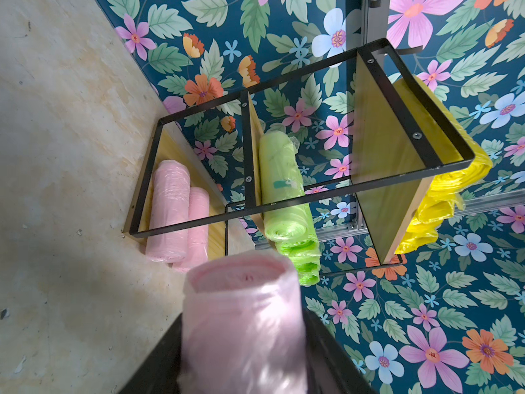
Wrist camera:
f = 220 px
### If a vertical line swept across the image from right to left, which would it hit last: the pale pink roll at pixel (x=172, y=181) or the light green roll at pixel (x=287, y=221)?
the pale pink roll

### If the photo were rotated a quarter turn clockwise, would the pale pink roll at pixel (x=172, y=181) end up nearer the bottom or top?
top

